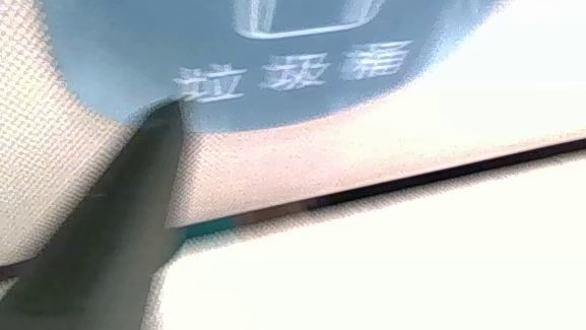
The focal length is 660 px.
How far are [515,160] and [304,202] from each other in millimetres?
90

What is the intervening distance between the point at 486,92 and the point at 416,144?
0.027m

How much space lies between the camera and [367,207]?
0.232 m

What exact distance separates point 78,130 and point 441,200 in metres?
0.140

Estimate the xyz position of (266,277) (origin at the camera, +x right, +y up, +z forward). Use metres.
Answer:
(-0.009, -0.036, 0.218)

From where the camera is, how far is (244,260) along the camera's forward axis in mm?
215

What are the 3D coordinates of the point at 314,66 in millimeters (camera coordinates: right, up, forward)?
(5, 23, 153)

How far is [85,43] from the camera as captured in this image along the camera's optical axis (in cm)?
12.6

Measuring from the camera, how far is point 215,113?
6.06 inches

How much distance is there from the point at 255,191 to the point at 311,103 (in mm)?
42

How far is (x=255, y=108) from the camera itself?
0.158 m

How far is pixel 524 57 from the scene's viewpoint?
0.186 meters

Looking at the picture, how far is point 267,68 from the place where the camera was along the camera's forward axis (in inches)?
5.81

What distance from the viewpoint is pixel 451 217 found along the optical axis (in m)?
0.243

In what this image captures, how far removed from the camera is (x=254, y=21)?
0.442 feet

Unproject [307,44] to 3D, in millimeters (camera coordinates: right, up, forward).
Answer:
(3, 26, 145)
